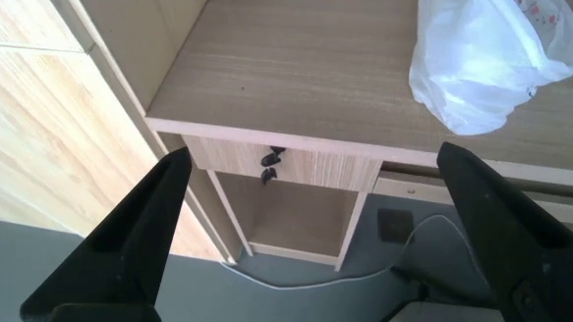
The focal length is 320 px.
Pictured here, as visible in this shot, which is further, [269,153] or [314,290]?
[314,290]

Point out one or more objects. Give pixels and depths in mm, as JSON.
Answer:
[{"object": "bag", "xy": [495, 55], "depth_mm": 313}]

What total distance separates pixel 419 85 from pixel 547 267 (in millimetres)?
371

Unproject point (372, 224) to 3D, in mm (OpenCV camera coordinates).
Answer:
(298, 219, 1099)

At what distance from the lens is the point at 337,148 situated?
1.335ft

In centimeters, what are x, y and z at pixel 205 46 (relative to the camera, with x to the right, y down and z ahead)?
(-12.6, -17.9, 50.7)

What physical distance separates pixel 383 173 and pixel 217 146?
0.25 m

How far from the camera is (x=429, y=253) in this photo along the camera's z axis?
3.398ft

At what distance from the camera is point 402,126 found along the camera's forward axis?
0.41 metres

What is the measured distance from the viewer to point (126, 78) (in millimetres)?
384

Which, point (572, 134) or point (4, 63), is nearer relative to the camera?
point (4, 63)

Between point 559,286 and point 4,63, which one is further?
point 4,63

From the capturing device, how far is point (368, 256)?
1040 mm

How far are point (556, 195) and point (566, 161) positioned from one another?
9.7 cm

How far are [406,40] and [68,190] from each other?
71.1cm

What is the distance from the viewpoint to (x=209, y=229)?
0.78m

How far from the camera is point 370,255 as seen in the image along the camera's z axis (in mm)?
1042

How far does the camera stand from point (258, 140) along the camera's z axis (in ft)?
1.39
